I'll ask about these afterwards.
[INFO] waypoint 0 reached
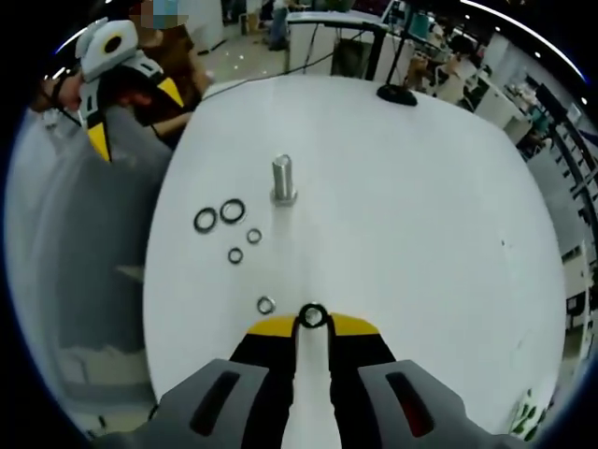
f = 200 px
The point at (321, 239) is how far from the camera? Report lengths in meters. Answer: Roughly 0.22 m.
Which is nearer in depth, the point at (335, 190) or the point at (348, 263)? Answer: The point at (348, 263) is nearer.
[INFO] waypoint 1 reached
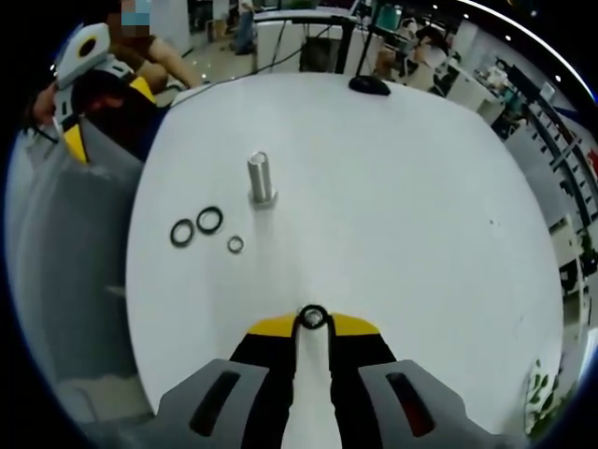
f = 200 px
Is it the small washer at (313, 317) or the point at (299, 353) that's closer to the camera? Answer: The small washer at (313, 317).
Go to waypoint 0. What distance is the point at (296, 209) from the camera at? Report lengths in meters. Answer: Its depth is about 0.24 m.
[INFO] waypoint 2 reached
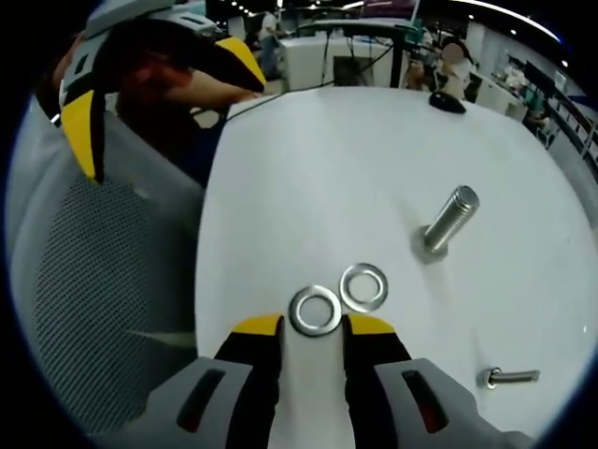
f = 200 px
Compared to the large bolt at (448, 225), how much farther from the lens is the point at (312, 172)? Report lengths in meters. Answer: Looks like 0.09 m.
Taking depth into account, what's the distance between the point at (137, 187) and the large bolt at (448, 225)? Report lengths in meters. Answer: The distance is about 0.26 m.
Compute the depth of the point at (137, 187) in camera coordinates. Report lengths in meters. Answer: The depth is 0.14 m.
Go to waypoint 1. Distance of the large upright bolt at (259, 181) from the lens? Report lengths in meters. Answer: That's 0.18 m.
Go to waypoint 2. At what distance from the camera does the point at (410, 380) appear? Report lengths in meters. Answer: Somewhere near 0.05 m.
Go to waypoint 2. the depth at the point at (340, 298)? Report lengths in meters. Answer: That's 0.13 m.
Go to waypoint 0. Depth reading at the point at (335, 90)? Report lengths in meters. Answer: I'd estimate 0.37 m.
